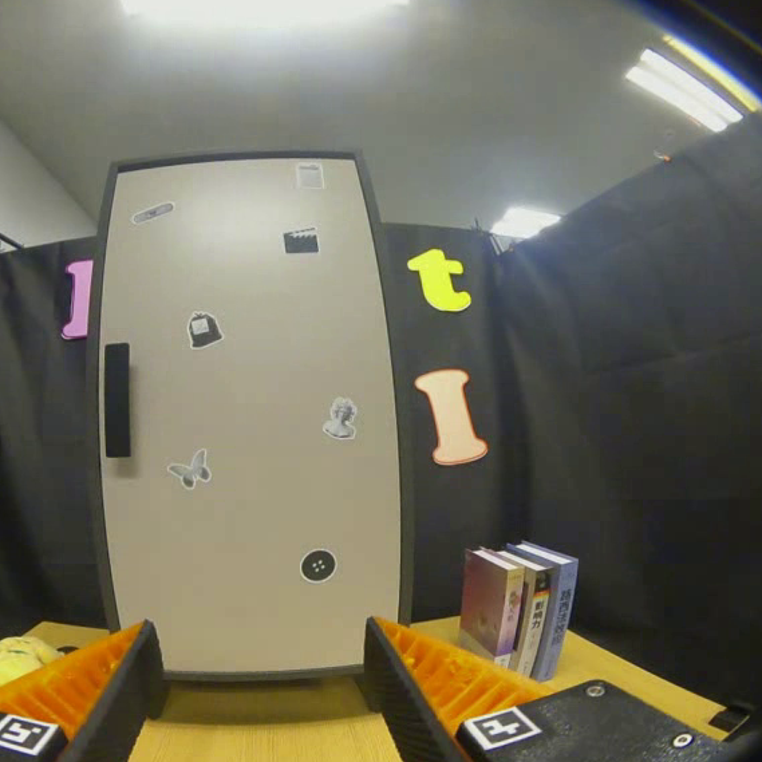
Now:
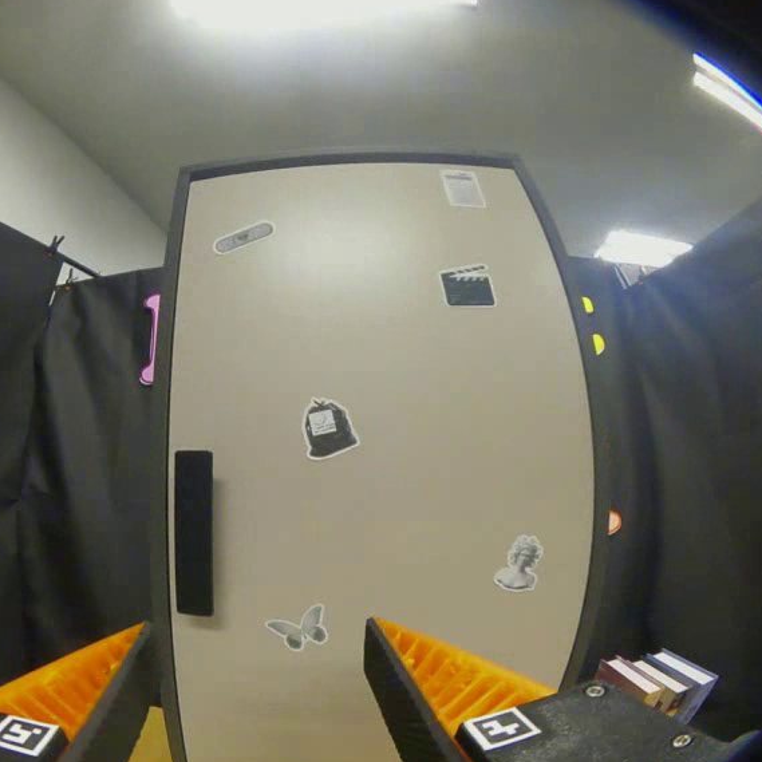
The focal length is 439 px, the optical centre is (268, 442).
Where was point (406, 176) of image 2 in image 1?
[271, 169]
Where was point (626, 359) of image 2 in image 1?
[491, 313]
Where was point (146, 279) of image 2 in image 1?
[67, 248]
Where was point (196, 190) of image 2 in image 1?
[121, 181]
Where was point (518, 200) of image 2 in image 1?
[351, 182]
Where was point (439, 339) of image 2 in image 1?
[278, 275]
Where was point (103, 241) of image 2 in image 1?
[26, 215]
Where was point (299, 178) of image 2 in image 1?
[196, 173]
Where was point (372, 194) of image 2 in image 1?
[245, 183]
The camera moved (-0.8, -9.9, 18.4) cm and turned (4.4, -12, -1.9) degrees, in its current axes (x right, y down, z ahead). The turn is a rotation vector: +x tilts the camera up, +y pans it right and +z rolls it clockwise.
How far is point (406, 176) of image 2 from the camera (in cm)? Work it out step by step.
Same point in image 1: (271, 169)
Lens distortion: too large to triangulate
Estimated depth ≈ 33.0 cm
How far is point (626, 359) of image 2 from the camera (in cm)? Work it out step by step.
Same point in image 1: (491, 313)
Lens distortion: too large to triangulate
Estimated depth ≈ 92.3 cm
